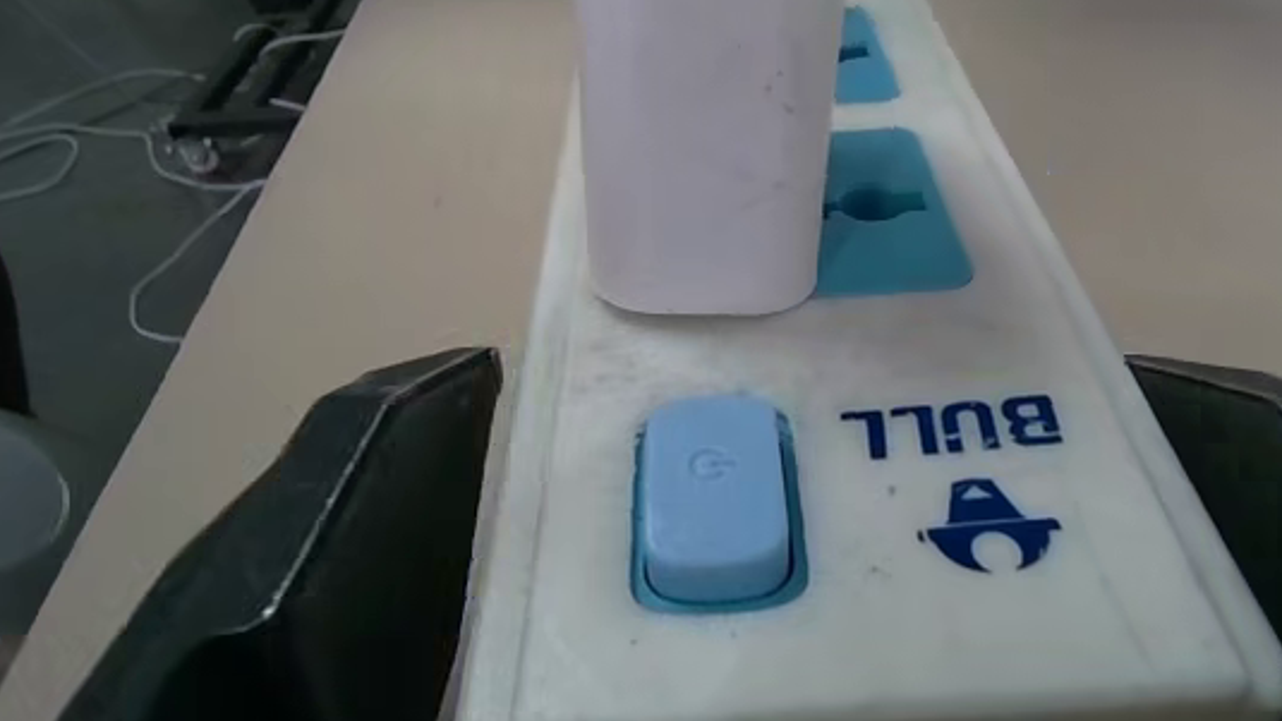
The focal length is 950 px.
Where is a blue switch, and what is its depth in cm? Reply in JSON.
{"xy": [715, 494], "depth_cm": 7.1}
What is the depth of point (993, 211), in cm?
10.3
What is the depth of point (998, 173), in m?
0.110
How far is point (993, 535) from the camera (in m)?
0.070
